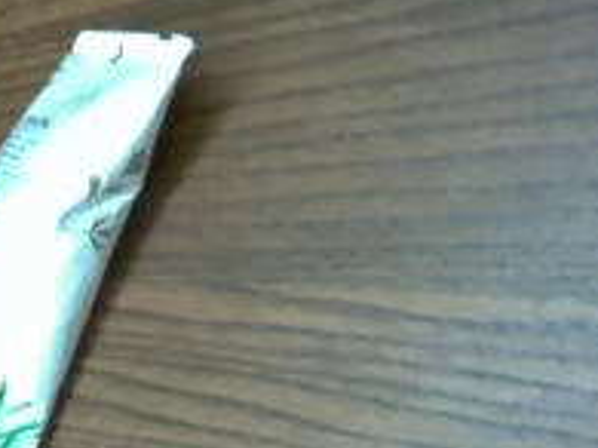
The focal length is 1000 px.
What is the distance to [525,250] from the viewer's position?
0.967 feet

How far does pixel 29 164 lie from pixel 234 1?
90 millimetres

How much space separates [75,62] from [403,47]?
0.102 meters

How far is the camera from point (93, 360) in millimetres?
322

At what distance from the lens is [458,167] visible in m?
0.304

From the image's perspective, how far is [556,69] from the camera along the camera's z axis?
0.303 meters

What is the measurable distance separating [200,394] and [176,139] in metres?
0.084

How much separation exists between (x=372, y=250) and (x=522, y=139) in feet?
0.165

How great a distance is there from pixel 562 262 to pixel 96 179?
0.129 meters

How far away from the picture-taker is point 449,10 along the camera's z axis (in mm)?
315

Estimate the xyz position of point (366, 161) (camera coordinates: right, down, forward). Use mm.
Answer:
(18, -18, 312)

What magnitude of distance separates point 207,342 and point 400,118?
88 millimetres

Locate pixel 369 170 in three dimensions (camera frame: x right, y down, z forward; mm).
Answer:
(19, -16, 311)

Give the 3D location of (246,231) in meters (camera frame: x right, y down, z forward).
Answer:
(-0.017, 0.002, 0.317)

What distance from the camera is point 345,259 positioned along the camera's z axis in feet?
1.008

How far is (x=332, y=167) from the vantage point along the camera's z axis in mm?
314

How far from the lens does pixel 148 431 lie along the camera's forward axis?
1.026 feet

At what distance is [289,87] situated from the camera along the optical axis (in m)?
0.324
